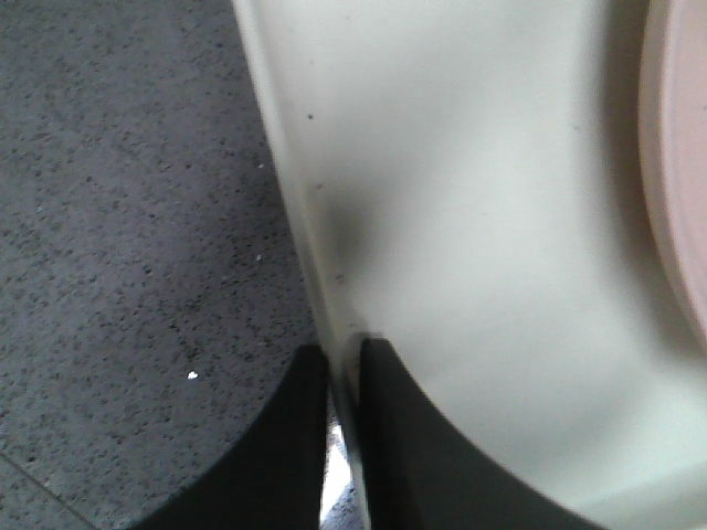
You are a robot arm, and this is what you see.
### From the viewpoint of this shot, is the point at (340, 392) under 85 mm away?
nope

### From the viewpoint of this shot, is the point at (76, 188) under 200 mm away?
nope

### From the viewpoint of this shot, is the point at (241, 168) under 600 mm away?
yep

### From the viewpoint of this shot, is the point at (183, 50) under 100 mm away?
nope

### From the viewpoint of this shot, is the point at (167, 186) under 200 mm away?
nope

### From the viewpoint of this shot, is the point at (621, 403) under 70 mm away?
nope

